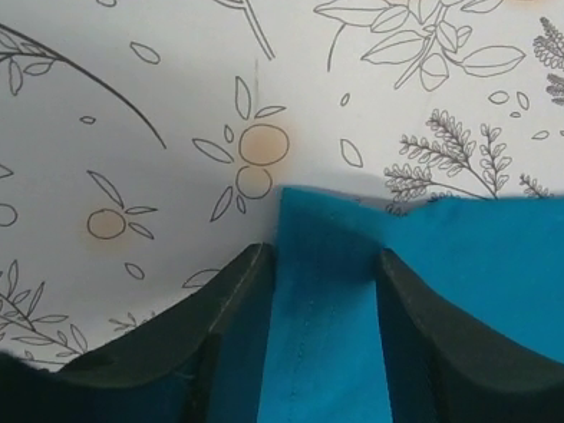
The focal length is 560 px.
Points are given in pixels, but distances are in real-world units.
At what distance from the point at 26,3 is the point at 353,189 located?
89 mm

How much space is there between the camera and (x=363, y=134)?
0.148m

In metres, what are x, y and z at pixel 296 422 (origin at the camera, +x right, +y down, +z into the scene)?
(0.005, 0.066, 0.177)

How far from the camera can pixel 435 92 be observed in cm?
14.9

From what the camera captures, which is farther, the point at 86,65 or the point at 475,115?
the point at 475,115

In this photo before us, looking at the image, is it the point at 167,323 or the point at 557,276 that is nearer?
the point at 167,323

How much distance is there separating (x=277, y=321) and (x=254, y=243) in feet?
0.093

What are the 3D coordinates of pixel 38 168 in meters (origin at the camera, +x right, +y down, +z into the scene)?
(-0.054, -0.010, 0.129)

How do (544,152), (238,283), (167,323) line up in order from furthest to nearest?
(544,152)
(238,283)
(167,323)

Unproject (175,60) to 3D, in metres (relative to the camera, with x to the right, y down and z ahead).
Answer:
(-0.024, -0.034, 0.128)

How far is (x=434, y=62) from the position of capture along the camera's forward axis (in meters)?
0.146

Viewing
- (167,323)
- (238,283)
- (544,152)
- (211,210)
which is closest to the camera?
(167,323)

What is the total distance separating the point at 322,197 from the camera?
15.1 centimetres

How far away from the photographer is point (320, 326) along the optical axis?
165 millimetres

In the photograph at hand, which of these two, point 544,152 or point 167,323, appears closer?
point 167,323

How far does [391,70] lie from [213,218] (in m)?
0.059

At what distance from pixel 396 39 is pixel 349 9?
0.050 feet

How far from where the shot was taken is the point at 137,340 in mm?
86

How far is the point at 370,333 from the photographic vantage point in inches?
6.75

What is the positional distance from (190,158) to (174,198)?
11 millimetres

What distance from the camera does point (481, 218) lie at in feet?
0.553

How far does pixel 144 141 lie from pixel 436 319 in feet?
0.257

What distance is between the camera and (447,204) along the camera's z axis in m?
0.162
